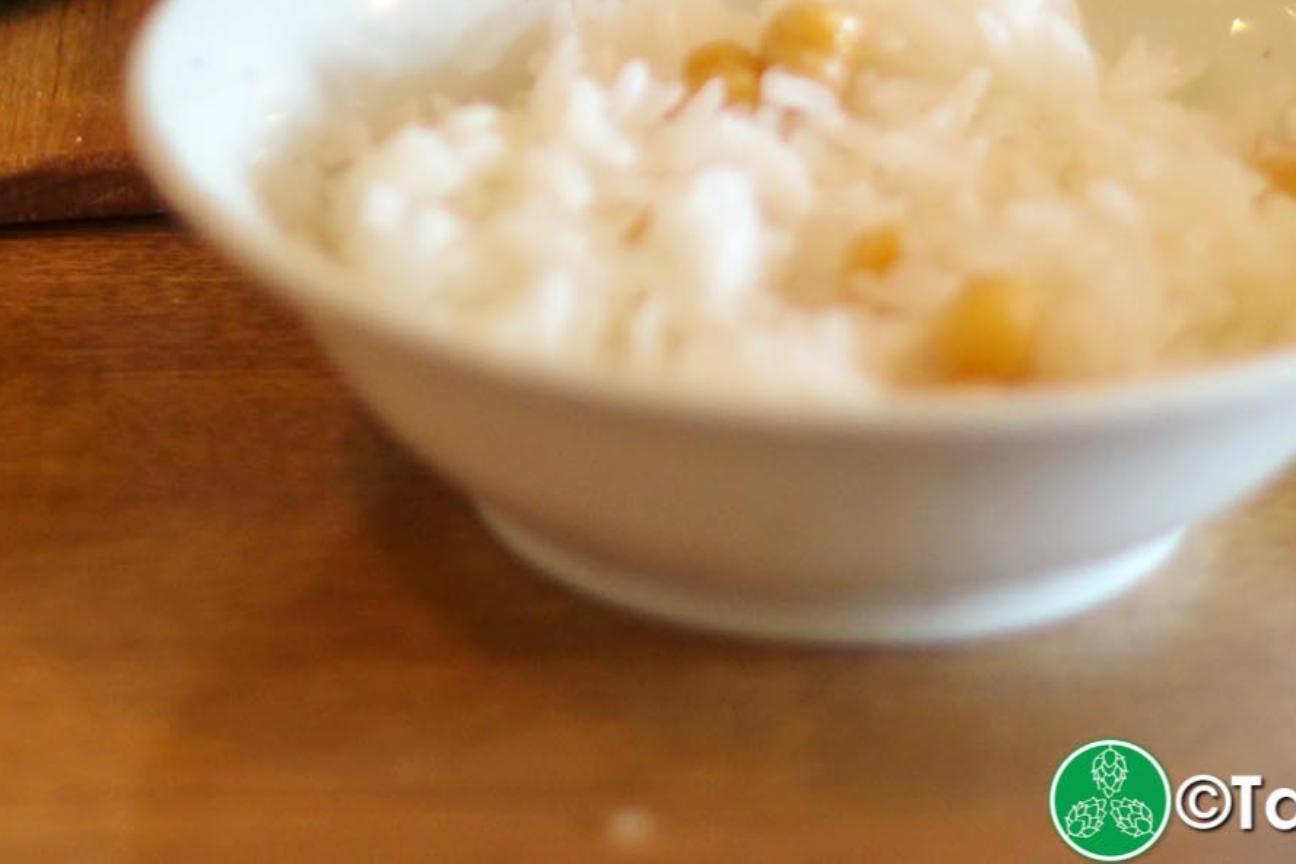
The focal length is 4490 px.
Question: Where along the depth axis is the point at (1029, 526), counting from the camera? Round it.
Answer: About 42 centimetres.

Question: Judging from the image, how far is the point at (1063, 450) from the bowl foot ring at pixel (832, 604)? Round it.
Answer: Just about 4 centimetres.

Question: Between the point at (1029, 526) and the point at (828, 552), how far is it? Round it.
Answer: roughly 2 centimetres

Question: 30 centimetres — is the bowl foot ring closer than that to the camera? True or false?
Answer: False

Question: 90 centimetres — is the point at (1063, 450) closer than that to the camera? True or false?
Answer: True

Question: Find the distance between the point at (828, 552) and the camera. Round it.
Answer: Looks like 42 centimetres.

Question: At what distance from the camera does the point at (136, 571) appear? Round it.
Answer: Roughly 46 centimetres from the viewpoint.

